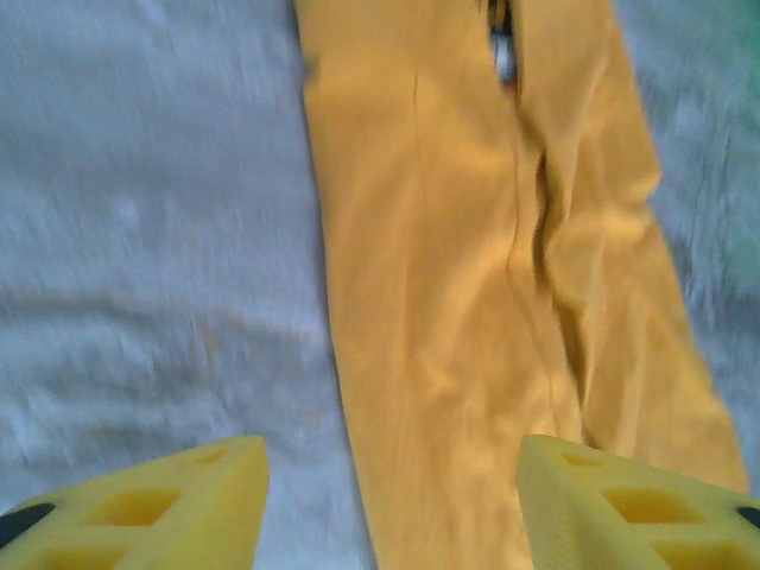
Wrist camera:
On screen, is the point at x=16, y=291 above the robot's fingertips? yes
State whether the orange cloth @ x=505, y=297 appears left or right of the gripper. right
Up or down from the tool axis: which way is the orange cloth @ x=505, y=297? down
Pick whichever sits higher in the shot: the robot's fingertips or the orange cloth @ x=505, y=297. the orange cloth @ x=505, y=297
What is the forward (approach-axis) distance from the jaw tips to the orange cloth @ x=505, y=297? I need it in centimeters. 15.1 cm
